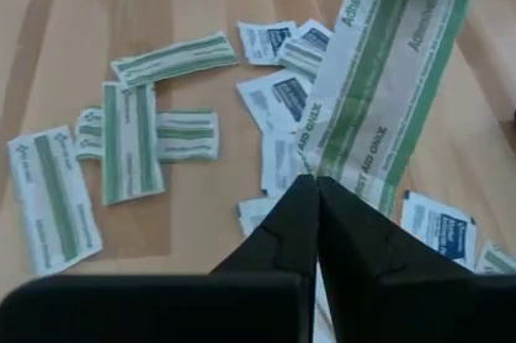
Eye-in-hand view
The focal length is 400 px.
distance camera to the green-white strip at pixel (207, 53) (inches): 12.0
length (the green-white strip at pixel (207, 53)) (inches): 3.4
